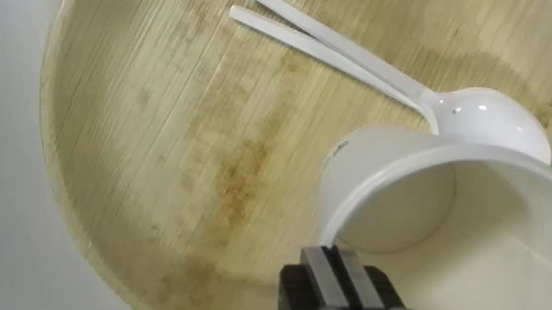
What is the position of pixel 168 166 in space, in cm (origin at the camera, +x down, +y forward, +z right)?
(0.6, 31.3, -5.7)

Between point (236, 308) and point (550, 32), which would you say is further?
point (236, 308)

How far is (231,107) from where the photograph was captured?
30.9cm

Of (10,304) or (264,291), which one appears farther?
(10,304)

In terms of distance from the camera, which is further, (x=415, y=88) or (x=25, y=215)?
(x=25, y=215)

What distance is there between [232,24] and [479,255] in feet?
0.504

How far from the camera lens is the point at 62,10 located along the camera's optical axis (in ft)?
0.881

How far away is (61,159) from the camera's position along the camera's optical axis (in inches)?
11.21

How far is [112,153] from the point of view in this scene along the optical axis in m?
0.304

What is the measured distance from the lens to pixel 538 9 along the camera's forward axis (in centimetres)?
28.2

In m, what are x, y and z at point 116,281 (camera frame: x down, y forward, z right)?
(0.065, 0.298, -0.082)

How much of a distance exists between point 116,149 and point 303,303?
0.194 meters

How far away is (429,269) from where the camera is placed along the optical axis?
25.9cm

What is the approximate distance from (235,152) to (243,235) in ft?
0.153

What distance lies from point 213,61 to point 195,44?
0.039 ft

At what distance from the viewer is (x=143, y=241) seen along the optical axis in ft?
1.027

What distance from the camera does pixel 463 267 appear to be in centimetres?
24.6
